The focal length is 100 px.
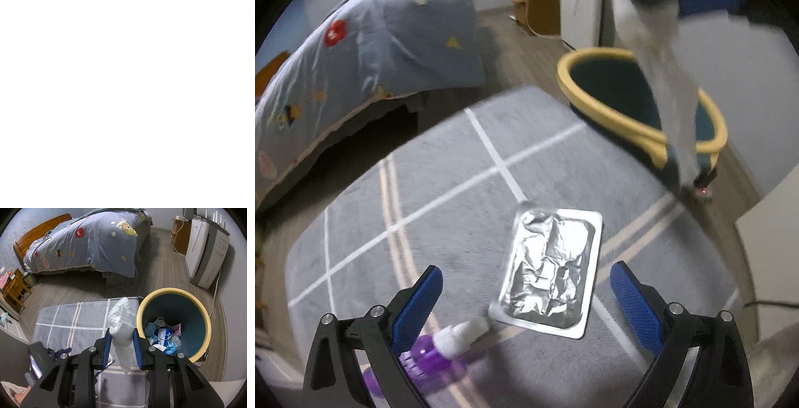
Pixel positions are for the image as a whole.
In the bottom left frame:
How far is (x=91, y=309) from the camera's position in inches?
13.41

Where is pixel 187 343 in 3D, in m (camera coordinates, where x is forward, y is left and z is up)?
(0.316, -0.276, -0.149)

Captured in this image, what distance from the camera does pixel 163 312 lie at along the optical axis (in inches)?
15.63

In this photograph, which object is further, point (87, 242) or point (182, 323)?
point (87, 242)

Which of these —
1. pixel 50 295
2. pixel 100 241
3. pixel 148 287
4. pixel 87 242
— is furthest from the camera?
pixel 50 295

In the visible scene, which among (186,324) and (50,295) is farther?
(50,295)

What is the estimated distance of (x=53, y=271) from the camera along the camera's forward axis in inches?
32.94

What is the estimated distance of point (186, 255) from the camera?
0.719 m

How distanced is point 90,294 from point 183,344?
689mm

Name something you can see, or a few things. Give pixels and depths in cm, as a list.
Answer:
- grey rug (77,325): 31.5 cm
- bed (86,243): 43.2 cm
- white paper towel (122,319): 11.0 cm

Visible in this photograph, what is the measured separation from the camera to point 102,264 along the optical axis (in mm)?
478

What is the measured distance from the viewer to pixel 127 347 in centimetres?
13.5

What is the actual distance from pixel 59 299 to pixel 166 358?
35.78 inches

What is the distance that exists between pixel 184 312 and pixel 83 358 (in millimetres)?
393

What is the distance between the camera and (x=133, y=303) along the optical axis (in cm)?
32.7

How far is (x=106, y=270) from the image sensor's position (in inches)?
19.97

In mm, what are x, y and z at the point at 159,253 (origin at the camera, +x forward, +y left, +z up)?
(945, -444, 663)

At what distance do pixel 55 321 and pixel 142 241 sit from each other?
44.98 inches
